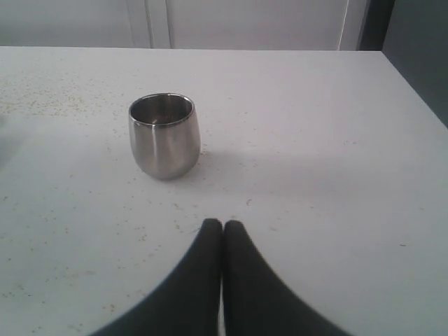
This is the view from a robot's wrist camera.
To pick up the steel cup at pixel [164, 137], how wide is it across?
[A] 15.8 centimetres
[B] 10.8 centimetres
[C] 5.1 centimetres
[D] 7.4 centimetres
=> D
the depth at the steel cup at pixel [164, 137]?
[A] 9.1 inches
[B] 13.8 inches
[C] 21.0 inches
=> B
